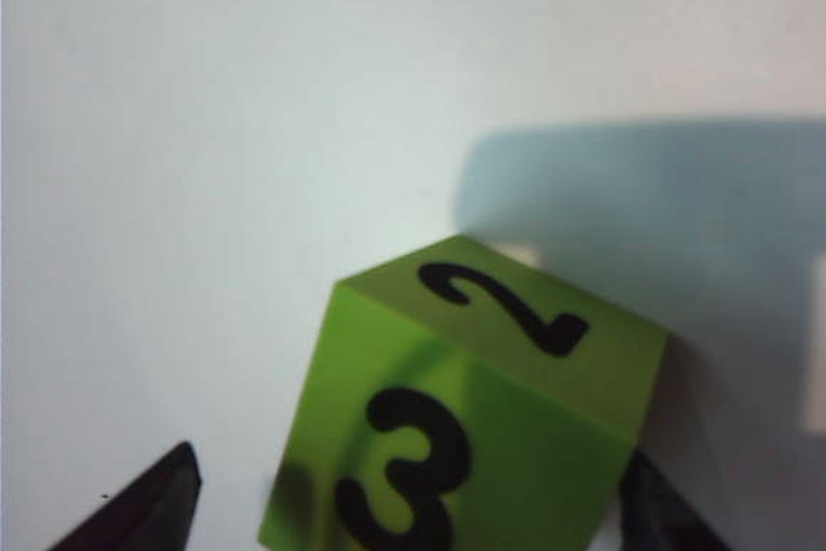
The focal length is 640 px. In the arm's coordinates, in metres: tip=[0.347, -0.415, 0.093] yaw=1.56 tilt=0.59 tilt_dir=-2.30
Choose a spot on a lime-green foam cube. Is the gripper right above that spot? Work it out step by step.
Lime-green foam cube: at (464, 416)
Spot straight below the gripper: (405, 469)
Gap right in the picture ≈ 0.009 m
Gap up in the picture ≈ 0.010 m
Picture right, in the arm's axes = (cos(yaw), sin(yaw)) = (cos(1.56), sin(1.56)) = (0.011, 1.000)
Picture up, in the arm's axes = (-sin(yaw), cos(yaw)) = (-1.000, 0.011)
Move = gap right × picture right + gap up × picture up = 0.009 × (0.011, 1.000) + 0.010 × (-1.000, 0.011) = (-0.010, 0.009) m
Goal = tip + move = (0.347, -0.415) + (-0.010, 0.009) = (0.337, -0.406) m
Distance to move = √((-0.010)² + 0.009²) = 0.013 m
Lined up (within 0.02 m)? 0.013 < 0.02, so yes
